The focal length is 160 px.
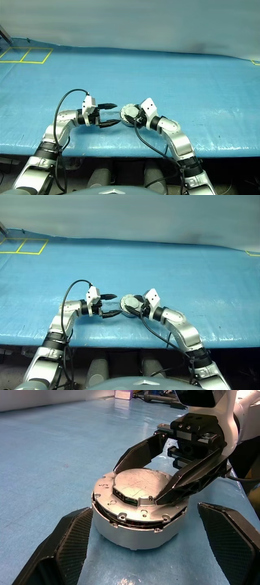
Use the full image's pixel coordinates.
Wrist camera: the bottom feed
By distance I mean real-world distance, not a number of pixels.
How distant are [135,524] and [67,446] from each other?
0.871 feet

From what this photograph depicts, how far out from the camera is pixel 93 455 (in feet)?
0.995

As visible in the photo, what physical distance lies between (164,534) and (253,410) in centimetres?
16.9

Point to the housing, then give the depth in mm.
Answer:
(138, 530), 123 mm

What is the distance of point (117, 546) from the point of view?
0.151m

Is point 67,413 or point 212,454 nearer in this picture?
point 212,454

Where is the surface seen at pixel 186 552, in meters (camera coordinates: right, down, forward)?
(0.052, 0.059, 0.157)

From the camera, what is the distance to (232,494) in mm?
251

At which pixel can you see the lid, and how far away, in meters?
[140, 485], 0.145 meters

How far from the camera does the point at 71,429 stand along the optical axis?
404 millimetres

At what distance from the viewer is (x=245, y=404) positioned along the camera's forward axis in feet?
0.550

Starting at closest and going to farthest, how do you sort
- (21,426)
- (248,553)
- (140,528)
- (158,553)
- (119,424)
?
(248,553) → (140,528) → (158,553) → (21,426) → (119,424)

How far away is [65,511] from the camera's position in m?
0.181

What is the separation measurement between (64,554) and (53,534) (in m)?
0.010

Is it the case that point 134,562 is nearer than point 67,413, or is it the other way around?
point 134,562

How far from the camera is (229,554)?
7.4 centimetres

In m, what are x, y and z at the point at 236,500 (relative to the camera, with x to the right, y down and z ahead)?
(0.156, 0.012, 0.240)

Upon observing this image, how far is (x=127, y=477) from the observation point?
0.510 feet

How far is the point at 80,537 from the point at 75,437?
33.7 centimetres
